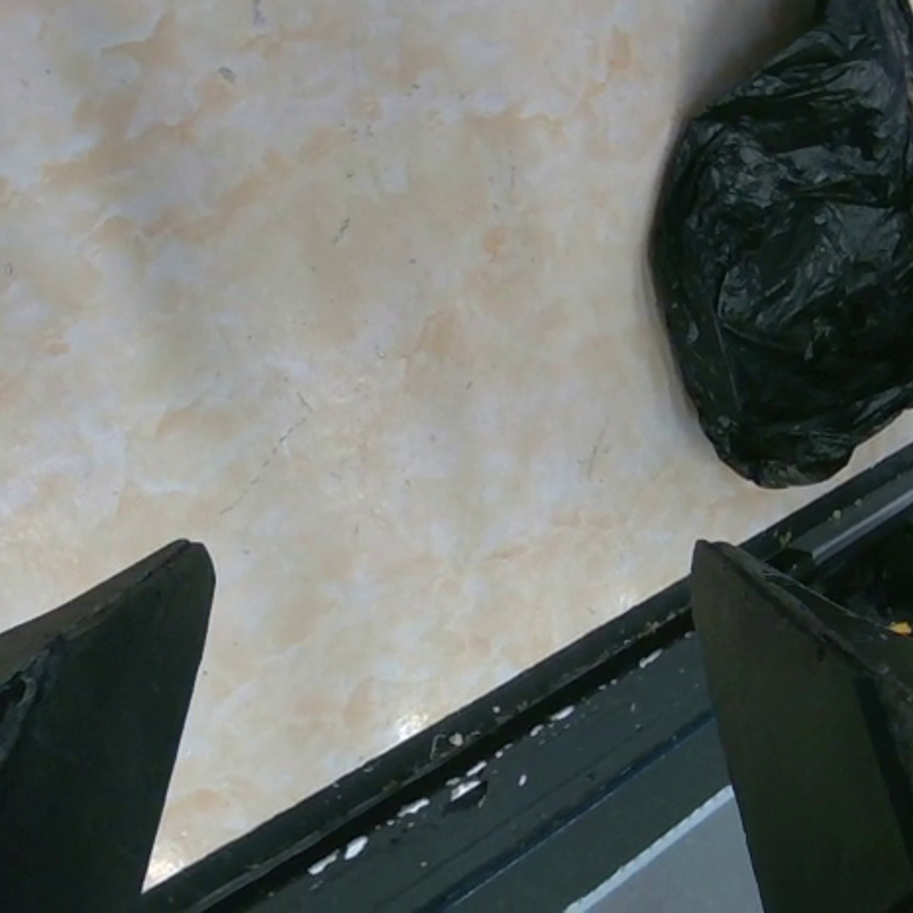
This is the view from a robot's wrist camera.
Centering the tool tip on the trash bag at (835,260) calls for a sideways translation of 20.6 centimeters to the right.
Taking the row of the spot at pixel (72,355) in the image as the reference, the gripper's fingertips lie below it.
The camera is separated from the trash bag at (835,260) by 45.0 centimeters.
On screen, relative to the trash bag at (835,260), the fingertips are lower.
